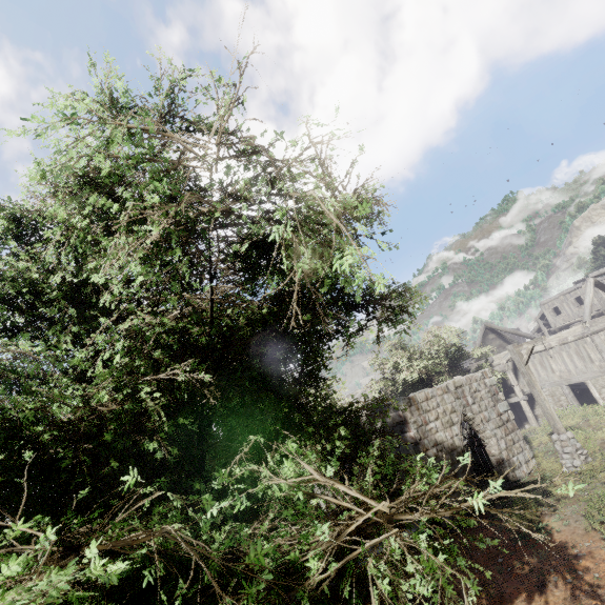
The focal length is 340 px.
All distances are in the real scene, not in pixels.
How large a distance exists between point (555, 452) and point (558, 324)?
88.7 ft

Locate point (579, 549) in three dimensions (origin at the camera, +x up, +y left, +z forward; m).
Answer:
(-6.26, -6.99, 8.75)

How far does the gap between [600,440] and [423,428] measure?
317 inches

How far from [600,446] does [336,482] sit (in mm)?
17712

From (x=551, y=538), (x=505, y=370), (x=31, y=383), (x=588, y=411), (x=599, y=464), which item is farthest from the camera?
(x=505, y=370)

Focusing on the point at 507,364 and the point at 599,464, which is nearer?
the point at 599,464

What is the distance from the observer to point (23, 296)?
477cm

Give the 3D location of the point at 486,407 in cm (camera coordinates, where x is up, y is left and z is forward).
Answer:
(-472, -825, 1540)

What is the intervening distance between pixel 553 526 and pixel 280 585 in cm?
1217

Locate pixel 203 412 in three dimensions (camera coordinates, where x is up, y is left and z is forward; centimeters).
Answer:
(-153, 139, 466)

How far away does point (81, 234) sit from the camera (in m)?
4.58

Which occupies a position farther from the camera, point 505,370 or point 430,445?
point 505,370

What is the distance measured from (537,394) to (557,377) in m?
13.4

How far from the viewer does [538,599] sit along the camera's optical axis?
800 cm

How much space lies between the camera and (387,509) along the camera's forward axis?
1979 millimetres

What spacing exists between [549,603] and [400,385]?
1715cm

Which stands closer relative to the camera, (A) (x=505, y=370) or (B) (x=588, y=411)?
(B) (x=588, y=411)

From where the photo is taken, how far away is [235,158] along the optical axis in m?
2.74

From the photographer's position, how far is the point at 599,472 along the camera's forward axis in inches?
450

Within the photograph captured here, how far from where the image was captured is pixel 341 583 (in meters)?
1.95

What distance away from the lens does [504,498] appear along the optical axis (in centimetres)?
1312

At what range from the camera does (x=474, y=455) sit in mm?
17287

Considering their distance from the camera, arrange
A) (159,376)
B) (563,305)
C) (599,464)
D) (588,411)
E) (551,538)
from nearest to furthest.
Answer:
(159,376) → (551,538) → (599,464) → (588,411) → (563,305)
